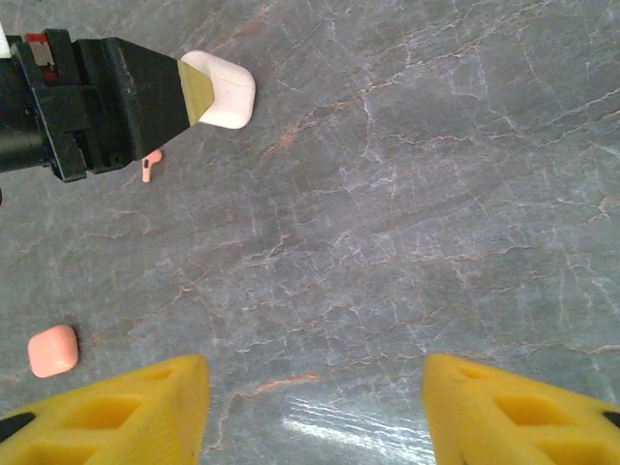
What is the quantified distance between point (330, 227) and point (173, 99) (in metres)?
0.122

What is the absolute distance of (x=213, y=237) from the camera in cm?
30.0

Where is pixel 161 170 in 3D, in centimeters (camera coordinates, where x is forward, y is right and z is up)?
(33.1, -13.4, 5.2)

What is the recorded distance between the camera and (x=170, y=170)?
32.5 cm

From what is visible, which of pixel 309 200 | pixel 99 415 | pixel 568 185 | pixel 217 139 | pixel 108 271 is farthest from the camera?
pixel 108 271

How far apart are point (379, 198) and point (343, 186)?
0.026 m

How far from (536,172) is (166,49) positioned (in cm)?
31.4

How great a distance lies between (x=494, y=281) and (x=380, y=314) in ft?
0.226

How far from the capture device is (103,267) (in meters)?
0.361

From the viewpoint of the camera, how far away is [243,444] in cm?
27.7

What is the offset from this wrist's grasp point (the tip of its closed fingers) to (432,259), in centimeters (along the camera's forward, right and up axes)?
(12.9, 6.9, 1.8)

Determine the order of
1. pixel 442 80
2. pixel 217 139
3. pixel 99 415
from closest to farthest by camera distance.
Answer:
pixel 99 415 → pixel 442 80 → pixel 217 139

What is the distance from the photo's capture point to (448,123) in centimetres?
22.2

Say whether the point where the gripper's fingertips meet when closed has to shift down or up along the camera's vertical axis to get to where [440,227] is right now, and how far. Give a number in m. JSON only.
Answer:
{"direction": "up", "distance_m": 0.036}

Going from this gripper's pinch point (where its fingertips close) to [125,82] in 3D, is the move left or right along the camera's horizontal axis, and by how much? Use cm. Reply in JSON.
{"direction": "left", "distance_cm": 9.2}

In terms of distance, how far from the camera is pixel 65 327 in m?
0.367

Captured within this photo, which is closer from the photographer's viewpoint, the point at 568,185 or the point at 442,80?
the point at 568,185

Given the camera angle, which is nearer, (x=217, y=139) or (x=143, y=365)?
(x=217, y=139)

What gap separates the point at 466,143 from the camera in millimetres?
217

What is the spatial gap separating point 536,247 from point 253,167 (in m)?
0.193

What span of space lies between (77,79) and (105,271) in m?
0.237

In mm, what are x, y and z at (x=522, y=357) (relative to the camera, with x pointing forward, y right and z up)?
(198, 110, -68)

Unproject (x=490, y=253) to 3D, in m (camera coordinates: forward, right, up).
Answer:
(0.208, 0.098, -0.013)

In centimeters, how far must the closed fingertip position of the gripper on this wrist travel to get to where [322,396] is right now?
17.4

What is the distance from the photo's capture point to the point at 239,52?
297mm

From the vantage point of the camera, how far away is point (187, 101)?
0.216m
